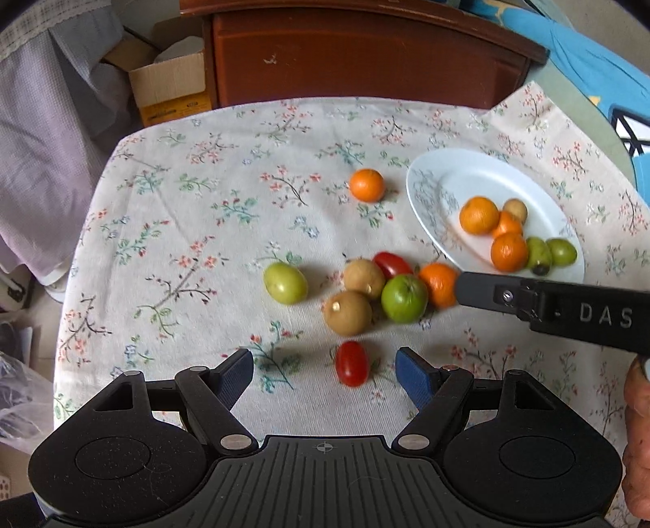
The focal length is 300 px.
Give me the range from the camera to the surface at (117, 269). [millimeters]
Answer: around 195 mm
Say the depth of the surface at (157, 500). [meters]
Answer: around 0.038 m
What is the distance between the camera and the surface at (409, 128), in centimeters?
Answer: around 31.8 cm
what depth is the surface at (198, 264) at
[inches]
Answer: around 8.1 in
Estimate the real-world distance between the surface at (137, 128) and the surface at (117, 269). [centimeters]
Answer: around 36.9 cm
